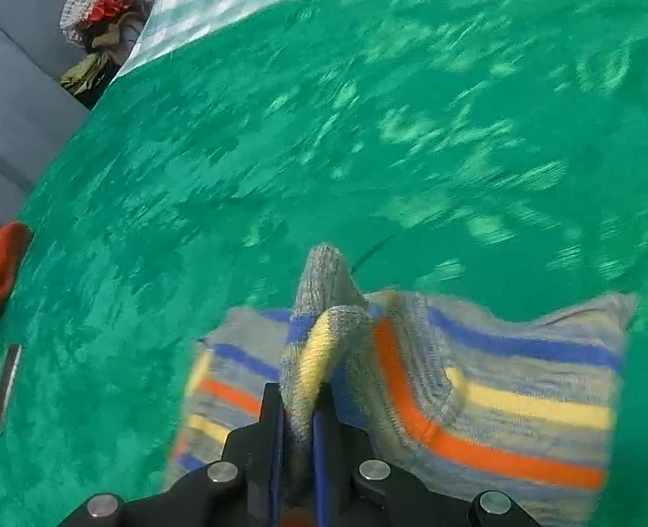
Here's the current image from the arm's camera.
How far into the scene is the point at (x=331, y=96), counting from the camera? 37.0 cm
Give me the depth of the point at (x=230, y=86). 52.2 cm
what depth is the point at (x=40, y=238) at 62.3 cm
Of the two, the point at (x=175, y=279) and the point at (x=164, y=197), which one is farther back? the point at (x=164, y=197)
Estimate the distance between the camera and the point at (x=81, y=370). 32.2 cm
Can you estimate how far the point at (x=331, y=96) is from the point at (x=40, y=238)? 63.5 cm
What's the straight distance from the point at (x=230, y=86) over to the point at (x=469, y=295)? 48.1 cm
